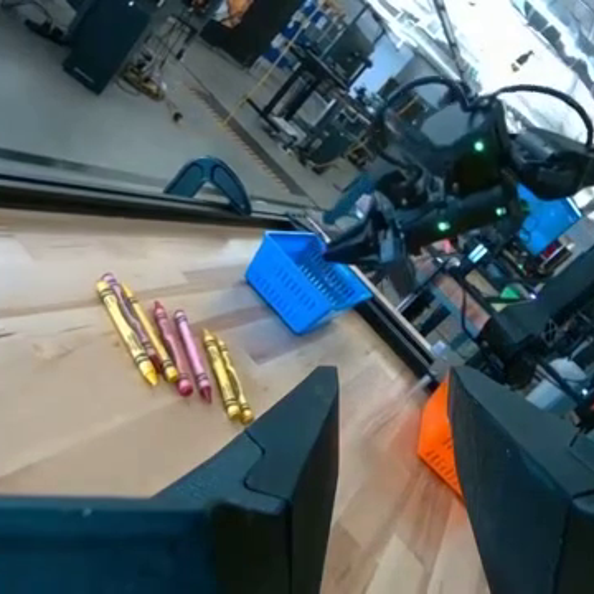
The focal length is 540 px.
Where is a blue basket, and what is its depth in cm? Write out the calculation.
Location: (309, 287)
Edges: (264, 237), (334, 314)
Apparent size = sqrt((334 - 264)^2 + (314 - 237)^2) = 104 px
Actual size: about 10.7 cm
Depth = focal length * actual size / apparent size = 540 * 10.7 / 104 = 55.6 cm
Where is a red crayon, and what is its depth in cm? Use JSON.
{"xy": [185, 386], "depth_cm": 36.8}
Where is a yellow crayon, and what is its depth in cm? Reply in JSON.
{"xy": [108, 296], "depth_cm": 37.6}
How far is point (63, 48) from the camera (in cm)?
314.8
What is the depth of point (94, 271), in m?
0.40
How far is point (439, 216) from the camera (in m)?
0.54
